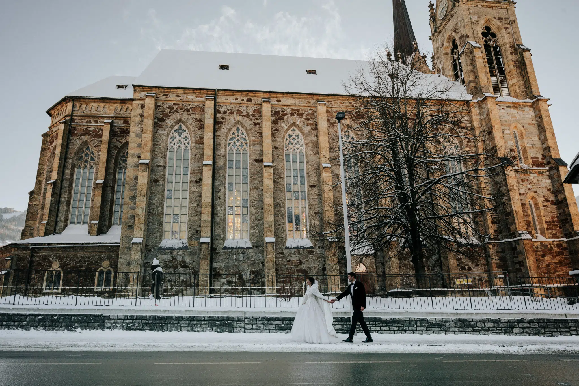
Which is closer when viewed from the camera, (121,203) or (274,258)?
(274,258)

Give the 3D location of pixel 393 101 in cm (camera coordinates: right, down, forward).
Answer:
(510, -448, 1755)

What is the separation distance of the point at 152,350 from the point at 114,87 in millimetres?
23922

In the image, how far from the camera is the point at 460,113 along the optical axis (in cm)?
2475

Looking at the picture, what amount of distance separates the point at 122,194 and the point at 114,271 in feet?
18.1

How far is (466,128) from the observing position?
19266 mm

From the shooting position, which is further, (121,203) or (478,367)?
(121,203)

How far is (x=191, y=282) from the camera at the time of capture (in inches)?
745

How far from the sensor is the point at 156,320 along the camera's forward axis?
1099 cm

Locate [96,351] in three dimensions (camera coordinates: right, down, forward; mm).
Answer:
(-4367, 3591, 8102)

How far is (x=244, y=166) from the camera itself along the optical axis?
22484mm

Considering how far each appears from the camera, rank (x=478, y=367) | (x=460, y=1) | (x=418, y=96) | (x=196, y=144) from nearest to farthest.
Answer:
(x=478, y=367)
(x=418, y=96)
(x=196, y=144)
(x=460, y=1)

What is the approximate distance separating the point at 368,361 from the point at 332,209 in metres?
14.5

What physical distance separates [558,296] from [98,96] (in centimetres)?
2896

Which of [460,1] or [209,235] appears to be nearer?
[209,235]

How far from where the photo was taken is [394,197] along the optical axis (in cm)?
1711

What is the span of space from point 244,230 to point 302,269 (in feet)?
13.6

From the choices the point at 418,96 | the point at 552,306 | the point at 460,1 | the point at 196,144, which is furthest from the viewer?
the point at 460,1

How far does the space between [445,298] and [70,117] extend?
2519 centimetres

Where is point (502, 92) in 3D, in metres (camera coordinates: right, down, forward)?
(15.29, -7.22, 25.73)

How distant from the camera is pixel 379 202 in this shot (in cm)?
1825

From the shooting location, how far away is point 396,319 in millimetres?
11148

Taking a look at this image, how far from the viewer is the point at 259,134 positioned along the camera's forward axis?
22922mm
